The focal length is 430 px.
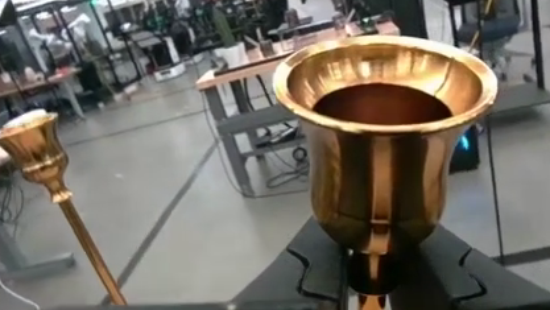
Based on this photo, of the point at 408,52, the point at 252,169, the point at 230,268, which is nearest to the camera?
the point at 408,52

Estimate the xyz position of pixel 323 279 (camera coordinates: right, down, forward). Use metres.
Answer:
(0.008, 0.019, 0.065)

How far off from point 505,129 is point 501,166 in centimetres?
51.1

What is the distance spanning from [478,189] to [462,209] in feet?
0.663

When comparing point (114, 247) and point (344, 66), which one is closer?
point (344, 66)

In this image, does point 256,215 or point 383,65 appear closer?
point 383,65

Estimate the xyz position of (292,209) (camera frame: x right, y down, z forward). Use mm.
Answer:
(115, 335, 2689)

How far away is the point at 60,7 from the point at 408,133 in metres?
7.050

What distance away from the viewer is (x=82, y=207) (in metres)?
3.770

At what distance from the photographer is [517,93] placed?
290.0 cm

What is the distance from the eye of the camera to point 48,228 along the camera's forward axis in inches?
134.36

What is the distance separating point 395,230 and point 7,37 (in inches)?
270.19

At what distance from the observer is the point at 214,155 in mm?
3925

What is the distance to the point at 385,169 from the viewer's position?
6.6cm

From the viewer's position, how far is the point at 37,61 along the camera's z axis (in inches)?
239.01

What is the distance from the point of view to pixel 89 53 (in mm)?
6448

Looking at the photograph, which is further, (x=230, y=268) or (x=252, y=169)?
(x=252, y=169)

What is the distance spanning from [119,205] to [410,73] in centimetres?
371.6

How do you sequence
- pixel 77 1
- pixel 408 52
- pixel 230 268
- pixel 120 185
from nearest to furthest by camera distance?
pixel 408 52
pixel 230 268
pixel 120 185
pixel 77 1

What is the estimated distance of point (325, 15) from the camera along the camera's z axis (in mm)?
3032

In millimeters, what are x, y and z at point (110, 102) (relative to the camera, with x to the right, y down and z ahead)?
(-2540, -831, 6910)

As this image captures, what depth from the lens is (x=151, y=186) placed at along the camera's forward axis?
12.244 ft

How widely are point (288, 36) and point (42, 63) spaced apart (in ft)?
15.101
